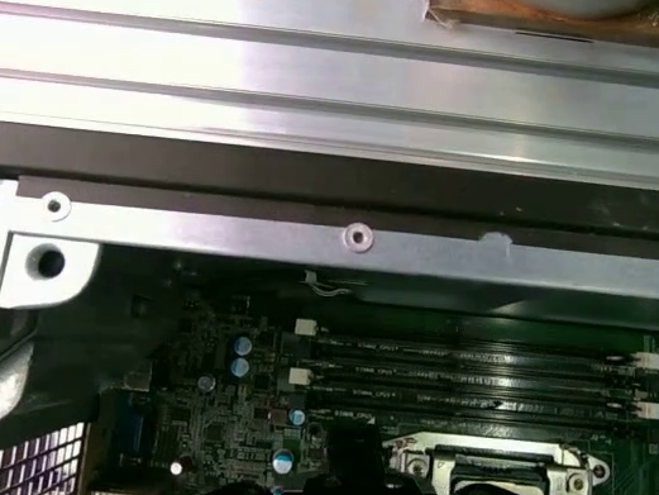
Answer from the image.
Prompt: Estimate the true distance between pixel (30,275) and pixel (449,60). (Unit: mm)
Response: I get 253 mm.

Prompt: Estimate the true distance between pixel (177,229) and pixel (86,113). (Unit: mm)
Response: I get 220 mm.

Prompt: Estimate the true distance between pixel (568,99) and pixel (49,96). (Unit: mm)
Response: I get 282 mm.

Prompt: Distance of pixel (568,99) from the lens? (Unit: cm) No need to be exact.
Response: Close to 28 cm.

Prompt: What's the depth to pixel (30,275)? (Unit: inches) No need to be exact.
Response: It's roughly 3 in from the lens.

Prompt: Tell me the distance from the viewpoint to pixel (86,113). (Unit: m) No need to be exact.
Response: The depth is 0.26 m.

